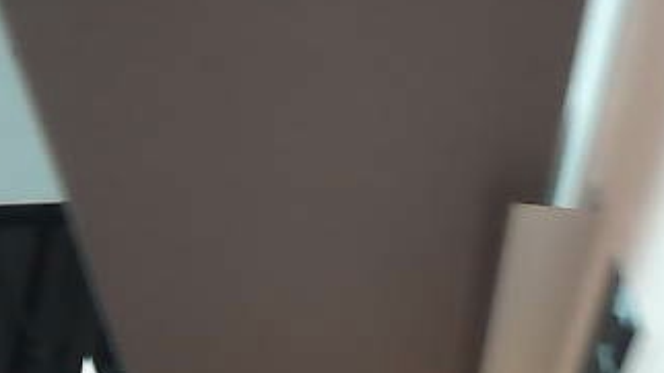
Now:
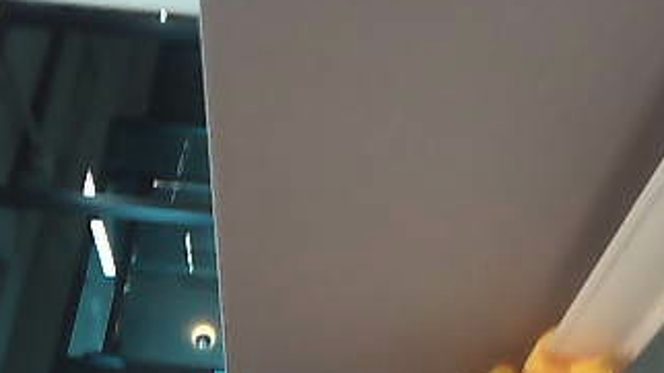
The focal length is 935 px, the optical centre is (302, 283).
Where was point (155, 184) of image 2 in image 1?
hidden
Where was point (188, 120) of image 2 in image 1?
hidden
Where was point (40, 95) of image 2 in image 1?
[32, 290]
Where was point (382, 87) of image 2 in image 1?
[244, 265]
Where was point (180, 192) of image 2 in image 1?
hidden
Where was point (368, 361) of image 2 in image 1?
out of view
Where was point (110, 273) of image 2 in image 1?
out of view
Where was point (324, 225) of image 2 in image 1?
out of view
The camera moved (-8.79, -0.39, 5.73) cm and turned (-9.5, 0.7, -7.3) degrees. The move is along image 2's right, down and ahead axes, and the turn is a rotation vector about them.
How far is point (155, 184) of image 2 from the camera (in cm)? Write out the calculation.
Match in image 1: hidden, so can't triangulate
Depth ≈ 507.5 cm
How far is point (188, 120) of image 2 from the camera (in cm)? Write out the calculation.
Match in image 1: hidden, so can't triangulate
Depth ≈ 505.0 cm
